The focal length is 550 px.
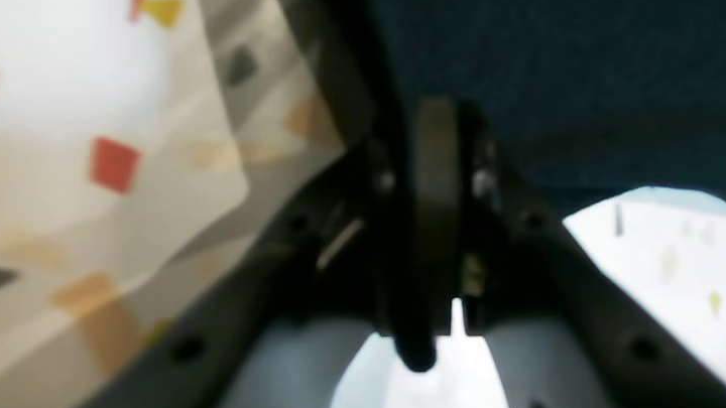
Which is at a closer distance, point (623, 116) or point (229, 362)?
point (229, 362)

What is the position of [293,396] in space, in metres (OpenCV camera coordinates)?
(-0.009, 0.027, 0.081)

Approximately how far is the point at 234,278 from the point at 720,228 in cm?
15.9

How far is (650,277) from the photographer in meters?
0.157

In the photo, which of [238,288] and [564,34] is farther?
[564,34]

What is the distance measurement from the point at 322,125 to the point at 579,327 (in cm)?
6.9

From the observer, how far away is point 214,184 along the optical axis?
107mm

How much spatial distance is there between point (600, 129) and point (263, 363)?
109 mm

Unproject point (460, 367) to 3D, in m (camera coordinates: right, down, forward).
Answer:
(0.023, 0.038, 0.128)

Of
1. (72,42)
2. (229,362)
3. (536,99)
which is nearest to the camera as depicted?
(229,362)

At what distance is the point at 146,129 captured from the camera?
0.102 meters

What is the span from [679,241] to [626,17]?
70mm

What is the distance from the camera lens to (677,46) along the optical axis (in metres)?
0.149

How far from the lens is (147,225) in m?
0.103

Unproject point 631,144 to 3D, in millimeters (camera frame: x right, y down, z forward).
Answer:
(74, -16, 143)

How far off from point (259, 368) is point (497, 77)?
0.090 meters

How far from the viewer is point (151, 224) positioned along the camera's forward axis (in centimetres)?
10.3

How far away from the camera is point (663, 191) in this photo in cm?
15.6

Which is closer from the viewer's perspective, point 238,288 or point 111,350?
point 238,288

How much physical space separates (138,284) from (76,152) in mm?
25

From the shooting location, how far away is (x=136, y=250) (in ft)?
0.336

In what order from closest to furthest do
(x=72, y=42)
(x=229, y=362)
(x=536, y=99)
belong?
1. (x=229, y=362)
2. (x=72, y=42)
3. (x=536, y=99)

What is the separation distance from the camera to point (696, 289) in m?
0.163
